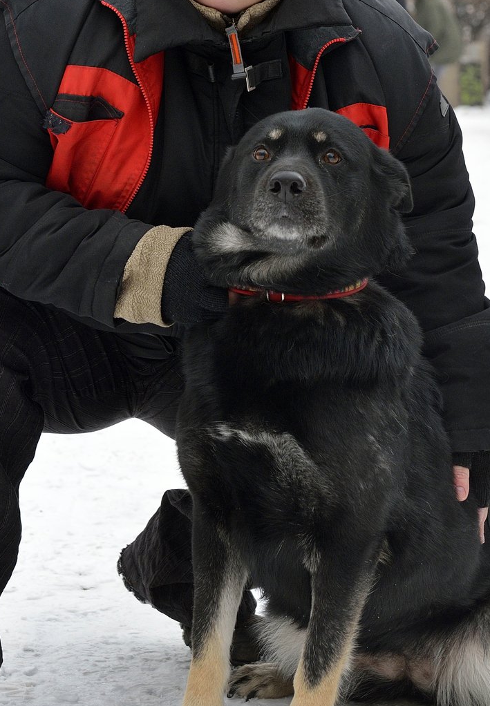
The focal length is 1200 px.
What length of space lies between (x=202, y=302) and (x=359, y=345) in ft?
1.02

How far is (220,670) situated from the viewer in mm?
2214

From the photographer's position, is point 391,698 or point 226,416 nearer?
point 226,416

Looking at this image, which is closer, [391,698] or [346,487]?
[346,487]

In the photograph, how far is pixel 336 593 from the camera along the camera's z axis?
6.84 ft

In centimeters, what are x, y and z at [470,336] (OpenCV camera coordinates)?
(45, -3, 243)

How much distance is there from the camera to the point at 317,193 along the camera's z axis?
224cm

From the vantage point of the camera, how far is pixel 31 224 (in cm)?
225

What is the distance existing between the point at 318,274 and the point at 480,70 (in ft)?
53.9

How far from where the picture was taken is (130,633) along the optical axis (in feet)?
8.93

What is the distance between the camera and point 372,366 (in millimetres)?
2123

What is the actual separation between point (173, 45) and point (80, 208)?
1.19 ft

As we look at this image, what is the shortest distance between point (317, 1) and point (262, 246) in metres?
0.53

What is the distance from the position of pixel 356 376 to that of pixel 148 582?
0.79 meters

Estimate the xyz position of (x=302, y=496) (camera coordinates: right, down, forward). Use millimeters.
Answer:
(97, 244, 2071)

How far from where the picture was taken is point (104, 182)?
2404 mm

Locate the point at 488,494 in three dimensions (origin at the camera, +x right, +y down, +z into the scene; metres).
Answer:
(0.47, 0.27, 2.38)

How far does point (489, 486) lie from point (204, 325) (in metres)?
0.65

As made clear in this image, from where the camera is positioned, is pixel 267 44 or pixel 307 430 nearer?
pixel 307 430

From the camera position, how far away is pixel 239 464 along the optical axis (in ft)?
6.87

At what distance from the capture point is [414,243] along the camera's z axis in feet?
8.14
